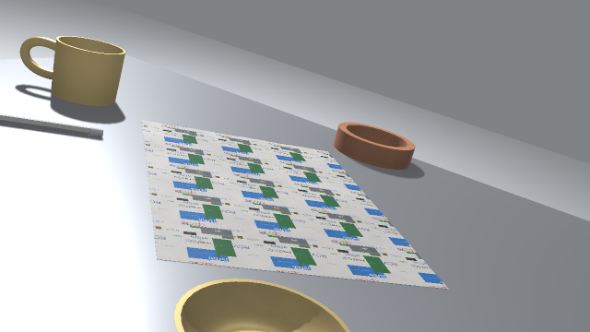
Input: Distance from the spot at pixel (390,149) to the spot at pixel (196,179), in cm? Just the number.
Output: 26.1
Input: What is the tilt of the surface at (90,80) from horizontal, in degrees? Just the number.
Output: 88
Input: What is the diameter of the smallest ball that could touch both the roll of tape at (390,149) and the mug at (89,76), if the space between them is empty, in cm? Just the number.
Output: 25.4
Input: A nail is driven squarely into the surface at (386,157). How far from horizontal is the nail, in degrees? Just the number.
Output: 0
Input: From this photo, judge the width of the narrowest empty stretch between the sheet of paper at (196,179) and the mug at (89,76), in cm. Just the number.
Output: 4.7
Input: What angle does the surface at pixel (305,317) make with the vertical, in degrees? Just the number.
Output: 40
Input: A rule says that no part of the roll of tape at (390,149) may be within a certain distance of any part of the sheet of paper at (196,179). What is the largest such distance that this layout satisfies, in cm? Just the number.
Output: 1.9
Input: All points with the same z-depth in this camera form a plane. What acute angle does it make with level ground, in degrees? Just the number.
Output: 73
